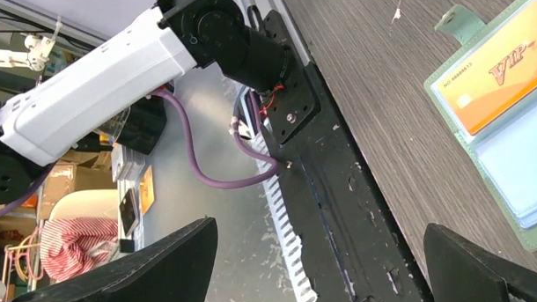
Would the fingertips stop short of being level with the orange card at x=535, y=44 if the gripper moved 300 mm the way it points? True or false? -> false
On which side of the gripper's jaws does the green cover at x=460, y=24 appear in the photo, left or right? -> right
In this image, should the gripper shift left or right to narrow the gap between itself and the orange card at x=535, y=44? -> right
